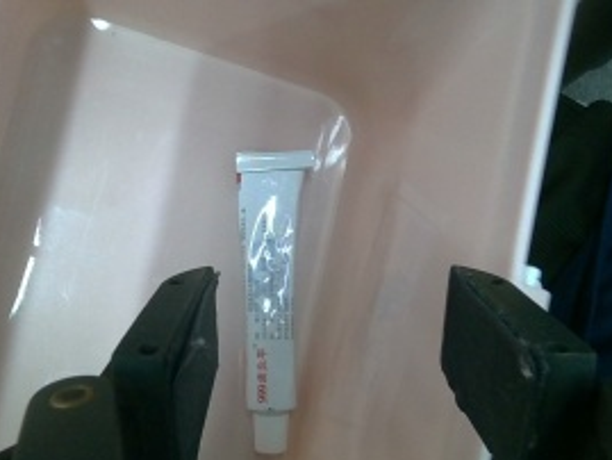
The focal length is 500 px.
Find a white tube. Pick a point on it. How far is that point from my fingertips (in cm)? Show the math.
Where the fingertips would meet: at (326, 306), depth ≈ 11.4 cm
White tube: at (269, 171), depth ≈ 21.8 cm
Forward = object depth - fingertip depth = 21.8 - 11.4 = 10.4 cm
Right of the fingertips ≈ -1.6 cm
Down from the fingertips ≈ -5.2 cm
Distance = √(forward² + right² + down²) = √(10.4² + (-1.6)² + (-5.2)²) = 11.7 cm
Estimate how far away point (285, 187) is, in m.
0.22
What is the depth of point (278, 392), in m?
0.21
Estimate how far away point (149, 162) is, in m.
0.21
